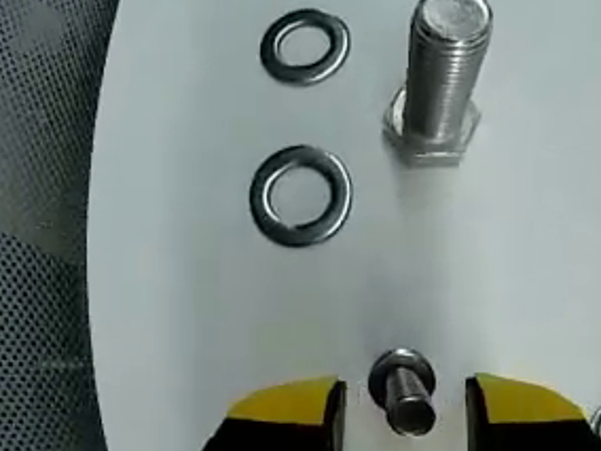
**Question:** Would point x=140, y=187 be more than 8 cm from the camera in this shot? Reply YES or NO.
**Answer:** YES

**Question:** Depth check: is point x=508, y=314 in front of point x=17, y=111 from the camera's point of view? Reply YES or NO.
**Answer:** YES

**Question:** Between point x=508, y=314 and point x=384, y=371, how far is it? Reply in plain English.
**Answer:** The distance from point x=384, y=371 to point x=508, y=314 is 4.5 cm.

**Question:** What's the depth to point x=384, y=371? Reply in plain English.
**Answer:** The estimated depth of point x=384, y=371 from the camera is 13.6 cm.

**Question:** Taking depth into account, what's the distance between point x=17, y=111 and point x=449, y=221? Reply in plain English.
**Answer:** The estimated distance from point x=449, y=221 to point x=17, y=111 is 19.1 cm.

